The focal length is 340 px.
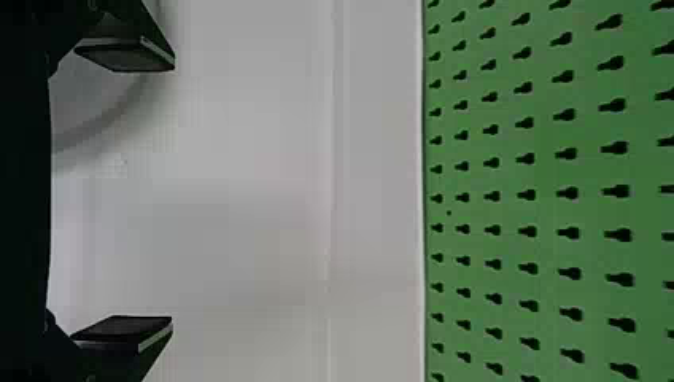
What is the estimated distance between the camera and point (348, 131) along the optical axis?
51.3 centimetres

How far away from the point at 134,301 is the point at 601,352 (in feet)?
1.70

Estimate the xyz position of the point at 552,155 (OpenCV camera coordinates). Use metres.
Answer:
(0.279, -0.051, 0.445)

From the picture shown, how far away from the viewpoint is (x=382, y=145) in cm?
55.3

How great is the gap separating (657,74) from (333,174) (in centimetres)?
38.7

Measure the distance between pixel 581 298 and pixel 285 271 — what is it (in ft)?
1.20

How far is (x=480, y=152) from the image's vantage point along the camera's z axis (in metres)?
0.53

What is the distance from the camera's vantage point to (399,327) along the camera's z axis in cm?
55.9

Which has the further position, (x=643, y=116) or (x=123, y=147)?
(x=643, y=116)

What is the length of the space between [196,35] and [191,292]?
0.942ft

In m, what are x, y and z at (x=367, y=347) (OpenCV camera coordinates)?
(0.044, 0.232, 0.517)

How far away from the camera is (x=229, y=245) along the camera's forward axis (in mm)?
398

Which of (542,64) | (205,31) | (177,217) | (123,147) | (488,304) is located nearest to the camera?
(123,147)

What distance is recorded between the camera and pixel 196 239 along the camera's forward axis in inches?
14.80

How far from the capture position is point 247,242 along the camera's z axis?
1.350 feet

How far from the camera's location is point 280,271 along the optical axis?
17.15 inches

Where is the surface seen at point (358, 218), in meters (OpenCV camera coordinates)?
(0.030, 0.037, 0.517)

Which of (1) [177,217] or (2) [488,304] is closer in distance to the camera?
(1) [177,217]

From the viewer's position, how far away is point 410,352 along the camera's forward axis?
0.57m

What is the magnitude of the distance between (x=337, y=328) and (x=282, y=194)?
8.15 inches

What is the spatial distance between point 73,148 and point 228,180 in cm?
14.7

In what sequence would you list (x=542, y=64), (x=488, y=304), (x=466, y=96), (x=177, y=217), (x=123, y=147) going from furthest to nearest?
(x=466, y=96) > (x=488, y=304) > (x=542, y=64) > (x=177, y=217) > (x=123, y=147)

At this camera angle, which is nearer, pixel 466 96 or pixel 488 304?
pixel 488 304
